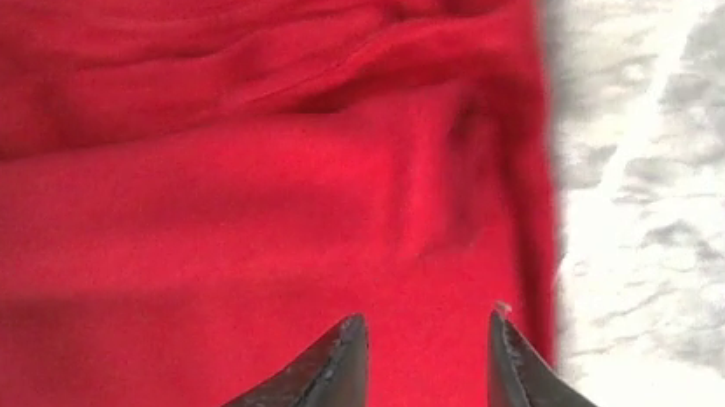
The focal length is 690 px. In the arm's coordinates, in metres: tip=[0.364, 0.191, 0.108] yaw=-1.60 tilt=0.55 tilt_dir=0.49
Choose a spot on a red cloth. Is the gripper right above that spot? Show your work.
Red cloth: at (196, 161)
Where the gripper would land: (512, 208)
Error right in the picture ≈ -0.098 m
Error up in the picture ≈ 0.016 m
Picture right, in the arm's axes = (cos(yaw), sin(yaw)) = (cos(-1.60), sin(-1.60)) = (-0.029, -1.000)
Picture up, in the arm's axes = (-sin(yaw), cos(yaw)) = (1.000, -0.029)
Move = error right * picture right + error up * picture up = -0.098 * (-0.029, -1.000) + 0.016 * (1.000, -0.029) = (0.019, 0.098) m
Goal = tip + move = (0.364, 0.191) + (0.019, 0.098) = (0.383, 0.289) m
Length of the move = sqrt(0.019^2 + 0.098^2) = 0.100 m
Lined up (within 0.02 m)? 0.100 >= 0.02, so no
